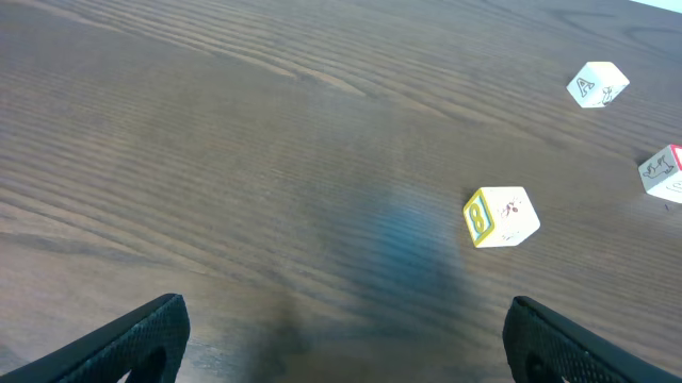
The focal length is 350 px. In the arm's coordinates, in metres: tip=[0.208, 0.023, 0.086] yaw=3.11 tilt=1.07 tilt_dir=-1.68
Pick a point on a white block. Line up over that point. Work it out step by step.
White block: at (598, 84)
Spot straight below the gripper: (313, 367)
Error right in the picture ~ 0.243 m
Error up in the picture ~ 0.232 m
Picture right, in the arm's axes = (cos(yaw), sin(yaw)) = (cos(3.11), sin(3.11)) = (-1.000, 0.032)
Picture up, in the arm's axes = (-sin(yaw), cos(yaw)) = (-0.032, -1.000)
Move = error right * picture right + error up * picture up = 0.243 * (-1.000, 0.032) + 0.232 * (-0.032, -1.000) = (-0.250, -0.224) m
Goal = tip + move = (0.208, 0.023) + (-0.250, -0.224) = (-0.042, -0.201) m
Length of the move = sqrt((-0.250)**2 + (-0.224)**2) = 0.336 m
Lined up before the move (within 0.02 m)? 0.336 >= 0.02, so no
